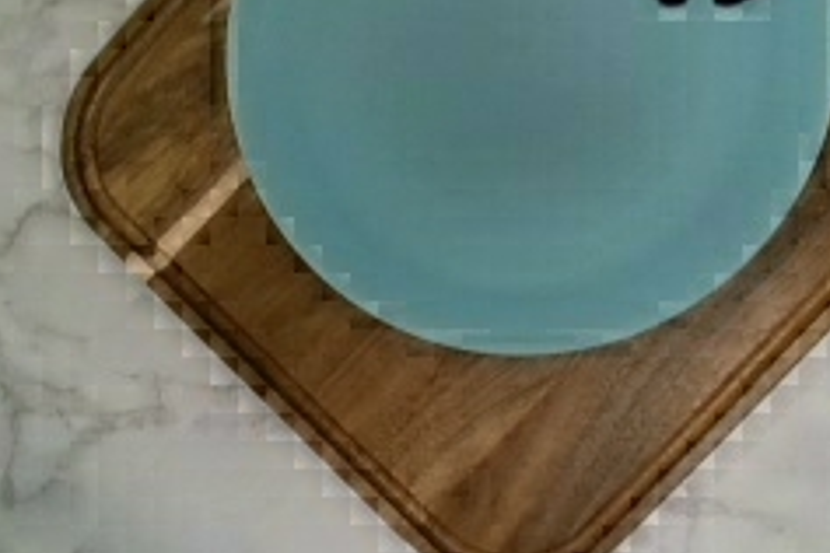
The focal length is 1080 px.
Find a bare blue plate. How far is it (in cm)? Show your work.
Pixel: (530, 141)
Opposite edges: (233, 11), (782, 214)
Apparent size = sqrt((782 - 233)**2 + (214 - 11)**2) = 585 px
True size ~ 24.6 cm
Depth = focal length * true size / apparent size = 1080 * 24.6 / 585 = 45.4 cm
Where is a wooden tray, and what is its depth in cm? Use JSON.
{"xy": [509, 456], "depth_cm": 46.0}
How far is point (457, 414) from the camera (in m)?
0.464
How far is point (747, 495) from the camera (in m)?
0.460
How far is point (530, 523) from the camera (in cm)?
45.8
